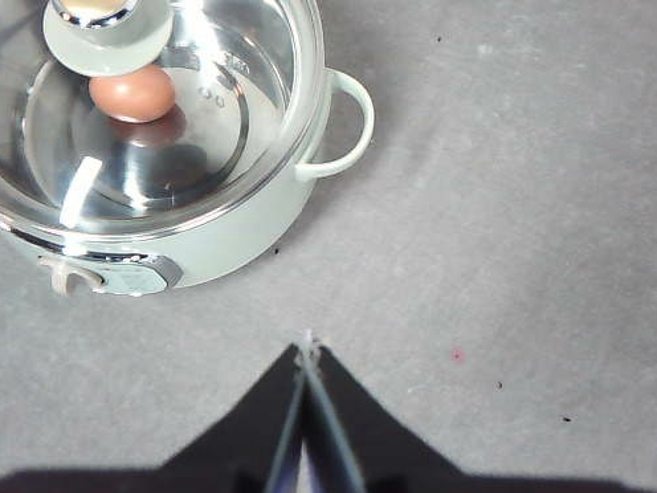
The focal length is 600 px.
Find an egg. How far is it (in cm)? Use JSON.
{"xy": [133, 96], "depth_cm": 39.9}
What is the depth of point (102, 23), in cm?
30.2
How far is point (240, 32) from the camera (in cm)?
42.1
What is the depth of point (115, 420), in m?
0.427
